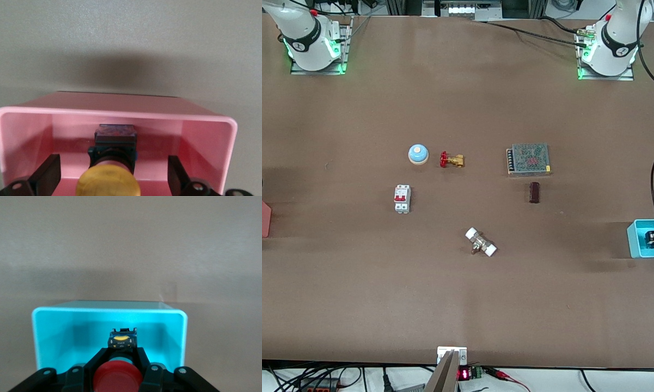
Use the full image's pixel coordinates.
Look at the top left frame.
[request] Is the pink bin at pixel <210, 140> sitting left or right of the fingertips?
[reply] I'd say right.
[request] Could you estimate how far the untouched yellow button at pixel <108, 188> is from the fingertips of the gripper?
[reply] About 2.2 inches.
